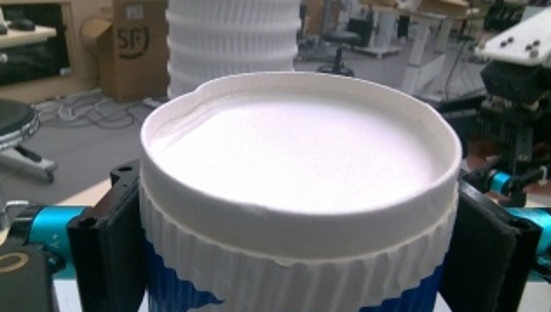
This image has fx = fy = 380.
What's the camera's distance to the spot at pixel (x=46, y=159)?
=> 1.611 m
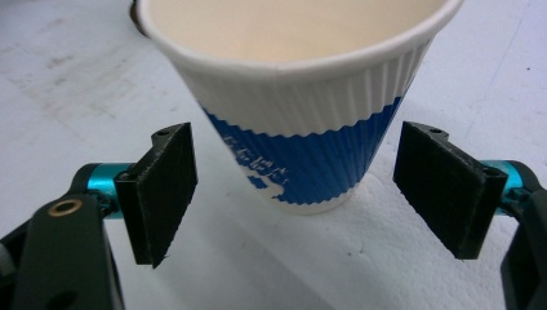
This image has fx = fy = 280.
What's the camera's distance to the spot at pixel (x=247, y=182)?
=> 0.142 m
